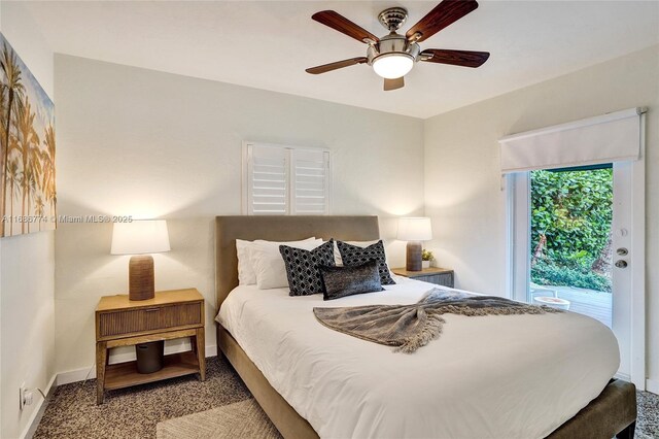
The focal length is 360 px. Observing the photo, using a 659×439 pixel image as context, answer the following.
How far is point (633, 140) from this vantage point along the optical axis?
276cm

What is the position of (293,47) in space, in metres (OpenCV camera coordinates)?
(-0.27, -1.30, 2.70)

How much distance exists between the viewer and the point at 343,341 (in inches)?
69.1

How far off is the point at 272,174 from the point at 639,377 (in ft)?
11.5

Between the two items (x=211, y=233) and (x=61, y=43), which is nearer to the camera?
(x=61, y=43)

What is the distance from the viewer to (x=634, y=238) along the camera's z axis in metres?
2.79

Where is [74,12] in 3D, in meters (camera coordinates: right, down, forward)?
(-1.61, -1.30, 2.24)

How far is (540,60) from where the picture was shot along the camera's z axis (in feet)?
9.52

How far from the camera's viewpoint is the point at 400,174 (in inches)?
178

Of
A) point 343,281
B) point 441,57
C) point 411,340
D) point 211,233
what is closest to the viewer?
point 411,340

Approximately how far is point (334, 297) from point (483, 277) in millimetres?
2126

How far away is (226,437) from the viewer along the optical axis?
2.16 m

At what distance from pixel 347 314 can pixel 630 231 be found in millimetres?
2421

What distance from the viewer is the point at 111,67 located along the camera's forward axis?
9.76 feet

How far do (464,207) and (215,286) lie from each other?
2897 mm

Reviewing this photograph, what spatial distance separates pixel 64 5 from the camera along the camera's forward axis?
85.4 inches

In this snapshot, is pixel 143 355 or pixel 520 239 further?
pixel 520 239

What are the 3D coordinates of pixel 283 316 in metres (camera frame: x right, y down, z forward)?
(-0.28, 0.60, 2.21)

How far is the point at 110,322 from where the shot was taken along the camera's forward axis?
2.56 meters

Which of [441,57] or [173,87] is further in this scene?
[173,87]

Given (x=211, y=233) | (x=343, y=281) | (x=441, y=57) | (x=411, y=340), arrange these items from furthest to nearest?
(x=211, y=233), (x=343, y=281), (x=441, y=57), (x=411, y=340)

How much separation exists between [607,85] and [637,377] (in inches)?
91.9

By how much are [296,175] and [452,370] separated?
271 centimetres
